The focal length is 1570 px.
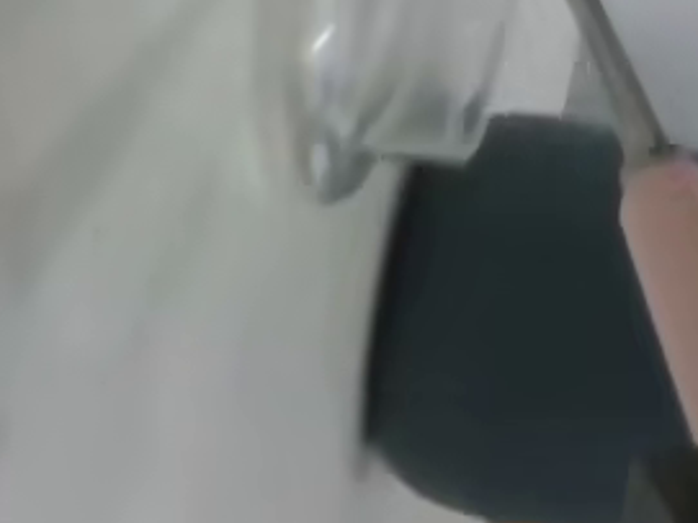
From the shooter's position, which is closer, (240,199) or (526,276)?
(240,199)

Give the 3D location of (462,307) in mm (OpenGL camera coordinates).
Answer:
(24, -10, -336)

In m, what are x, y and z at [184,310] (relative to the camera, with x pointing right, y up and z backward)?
(-0.022, -0.007, -0.209)

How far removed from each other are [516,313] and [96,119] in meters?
0.181

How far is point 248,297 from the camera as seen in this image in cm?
24.0

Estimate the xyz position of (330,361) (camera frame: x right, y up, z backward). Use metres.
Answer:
(-0.004, -0.020, -0.315)

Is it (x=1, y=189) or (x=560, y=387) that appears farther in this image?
(x=560, y=387)

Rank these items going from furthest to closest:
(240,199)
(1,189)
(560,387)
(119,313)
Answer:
(560,387), (240,199), (119,313), (1,189)

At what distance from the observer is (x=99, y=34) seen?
0.159 meters

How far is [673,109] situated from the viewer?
1.046 metres

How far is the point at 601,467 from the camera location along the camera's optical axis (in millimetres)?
343

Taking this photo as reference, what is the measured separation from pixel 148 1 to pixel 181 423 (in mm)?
71

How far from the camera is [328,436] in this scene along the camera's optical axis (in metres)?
0.327

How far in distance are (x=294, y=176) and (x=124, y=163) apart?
81mm

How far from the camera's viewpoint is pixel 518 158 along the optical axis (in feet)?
1.125

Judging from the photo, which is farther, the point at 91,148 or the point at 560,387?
the point at 560,387

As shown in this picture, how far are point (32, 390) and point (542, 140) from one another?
205 mm

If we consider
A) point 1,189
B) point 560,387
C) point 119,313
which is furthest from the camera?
point 560,387

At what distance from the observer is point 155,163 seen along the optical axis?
18.5 centimetres

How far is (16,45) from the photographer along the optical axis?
13.9 cm

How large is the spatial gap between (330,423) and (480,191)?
5.9 centimetres

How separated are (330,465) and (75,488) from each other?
0.160 m

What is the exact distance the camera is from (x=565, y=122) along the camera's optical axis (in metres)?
0.358
